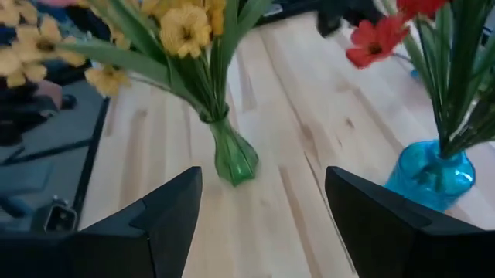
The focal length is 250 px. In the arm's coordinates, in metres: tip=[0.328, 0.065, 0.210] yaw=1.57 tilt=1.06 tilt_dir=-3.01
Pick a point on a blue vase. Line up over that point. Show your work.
Blue vase: at (431, 180)
Going straight down, the gripper lands at: (302, 277)
Error right in the picture ≈ 0.134 m
Error up in the picture ≈ 0.062 m
Picture right, in the arm's axes = (cos(yaw), sin(yaw)) = (cos(1.57), sin(1.57)) = (0.001, 1.000)
Picture up, in the arm's axes = (-sin(yaw), cos(yaw)) = (-1.000, 0.001)
Move = error right × picture right + error up × picture up = 0.134 × (0.001, 1.000) + 0.062 × (-1.000, 0.001) = (-0.062, 0.134) m
New position = tip + move = (0.328, 0.065) + (-0.062, 0.134) = (0.266, 0.199) m
Distance to move = √((-0.062)² + 0.134²) = 0.148 m
Lined up already (within 0.02 m)? 0.148 ≥ 0.02, so no
